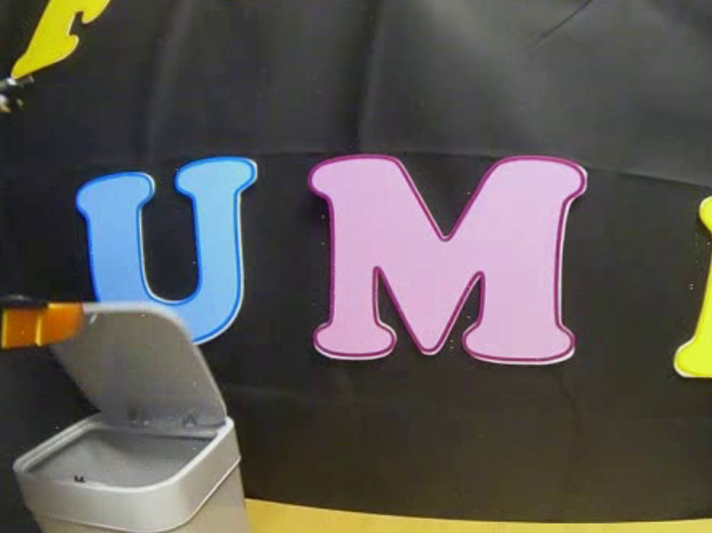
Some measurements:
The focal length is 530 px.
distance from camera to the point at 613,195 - 24.1in
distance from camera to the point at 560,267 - 24.9in
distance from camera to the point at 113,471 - 22.7in
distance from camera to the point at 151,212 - 30.0in
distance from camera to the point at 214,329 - 29.9in
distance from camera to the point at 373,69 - 26.7in
